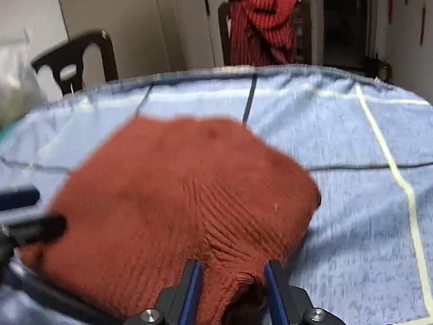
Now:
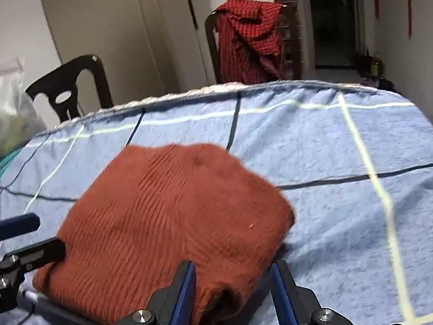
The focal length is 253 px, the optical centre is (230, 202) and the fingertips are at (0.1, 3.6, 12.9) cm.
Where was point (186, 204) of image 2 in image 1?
[202, 178]
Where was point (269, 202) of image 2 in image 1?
[294, 181]
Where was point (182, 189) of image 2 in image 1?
[196, 161]
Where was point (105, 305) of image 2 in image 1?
[104, 286]
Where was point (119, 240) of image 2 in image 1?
[123, 214]
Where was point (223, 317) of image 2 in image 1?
[244, 311]
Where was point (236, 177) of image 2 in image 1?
[257, 152]
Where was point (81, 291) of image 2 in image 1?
[77, 270]
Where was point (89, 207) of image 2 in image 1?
[91, 177]
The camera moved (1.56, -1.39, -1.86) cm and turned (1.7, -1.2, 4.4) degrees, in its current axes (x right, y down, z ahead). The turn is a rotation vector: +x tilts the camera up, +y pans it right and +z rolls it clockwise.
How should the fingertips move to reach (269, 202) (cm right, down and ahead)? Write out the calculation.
Match in image 1: (294, 181)
Lens distortion: small
Corrected for the turn = (294, 181) rotated by (-1.7, 1.2, -4.4) degrees = (298, 183)
Parallax in x = 298 − 269 = 29 px
Pixels from centre = 298 − 230 = 68 px
Depth = (focal length × move right − pixels from centre × move ahead) / parallax = (253 × 1.56 − 68 × (-1.86)) / 29 = (394.68 − (-126.48)) / 29 = 521.16 / 29 = 18.0 cm
Right of the camera = (x − centre x) × depth / focal length = (269 − 230) × 18.0 / 253 = 2.8 cm
Down from the camera = (y − centre y) × depth / focal length = (202 − 202) × 18.0 / 253 = 0.0 cm
From the fingertips = (right, down, depth) − fingertips = (2.8, 0.0, 18.0) − (0.1, 3.6, 12.9) = (2.7, -3.6, 5.1) cm
Would closing now pinch that exact spot? no
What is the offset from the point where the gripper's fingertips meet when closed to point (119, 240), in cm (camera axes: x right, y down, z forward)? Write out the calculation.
Match in image 1: (123, 214)
Lens distortion: too large to triangulate
Estimated depth ≈ 17.2 cm
Right of the camera ≈ -8.2 cm
Down from the camera ≈ 2.8 cm
From the fingertips = (right, down, depth) − fingertips = (-8.2, 2.8, 17.2) − (0.1, 3.6, 12.9) = (-8.3, -0.8, 4.3) cm
Would closing now pinch that exact spot? no
